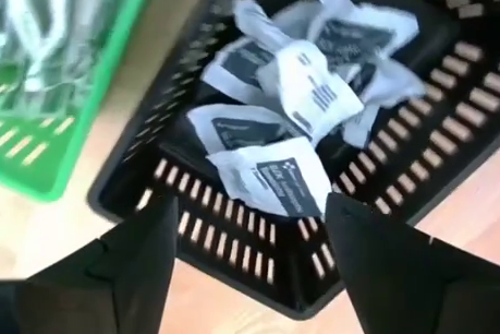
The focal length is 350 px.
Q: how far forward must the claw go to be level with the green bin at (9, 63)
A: 5.3 cm
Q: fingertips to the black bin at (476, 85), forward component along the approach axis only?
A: 3.7 cm
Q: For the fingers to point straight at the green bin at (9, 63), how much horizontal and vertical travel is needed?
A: 9.8 cm to the left, then 3.7 cm up
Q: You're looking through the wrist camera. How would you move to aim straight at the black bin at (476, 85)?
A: 8.9 cm to the right, then 3.1 cm up
